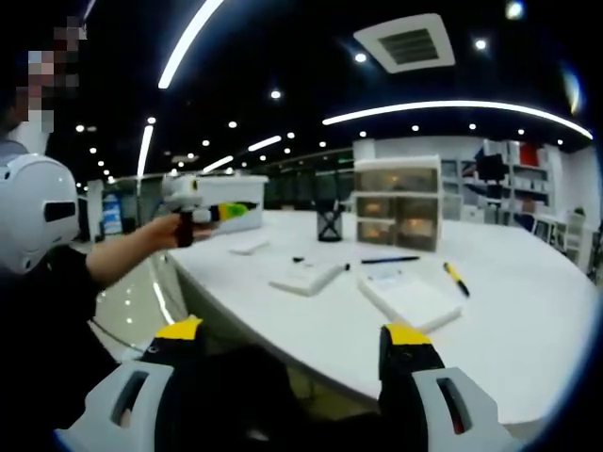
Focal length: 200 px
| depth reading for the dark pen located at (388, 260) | 15.3 in |
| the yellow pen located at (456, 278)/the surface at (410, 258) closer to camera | the yellow pen located at (456, 278) |
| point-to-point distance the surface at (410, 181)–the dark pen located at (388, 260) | 7.6 in |
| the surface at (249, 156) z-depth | 229.1 in |
